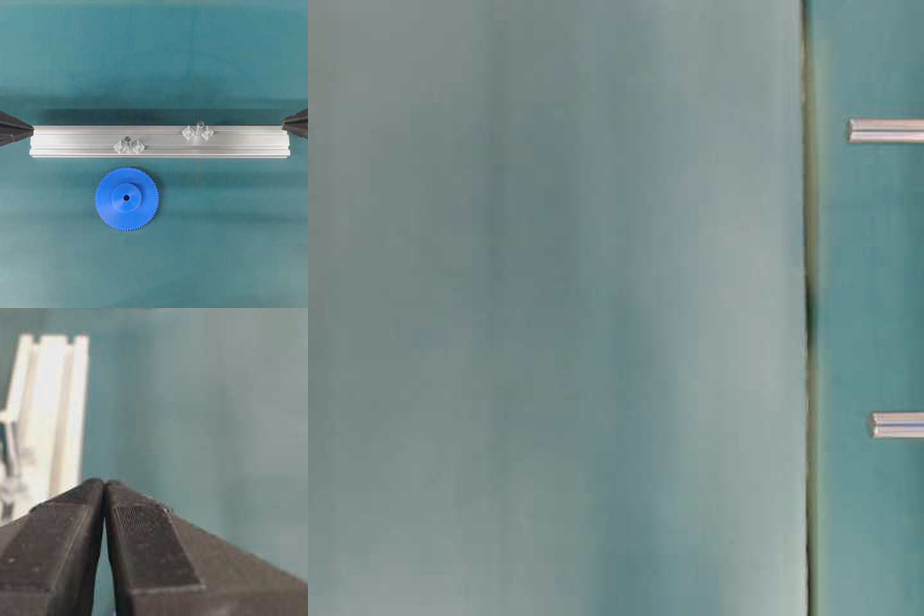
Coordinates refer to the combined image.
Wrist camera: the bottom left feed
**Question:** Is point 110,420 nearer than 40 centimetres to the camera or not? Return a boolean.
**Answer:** False

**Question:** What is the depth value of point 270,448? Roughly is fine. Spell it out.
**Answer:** Fifty-seven centimetres.

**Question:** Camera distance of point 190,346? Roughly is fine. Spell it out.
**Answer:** Sixty-eight centimetres.

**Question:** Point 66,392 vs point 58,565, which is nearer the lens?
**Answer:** Point 58,565.

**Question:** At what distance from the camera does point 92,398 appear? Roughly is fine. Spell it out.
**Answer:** Sixty centimetres.

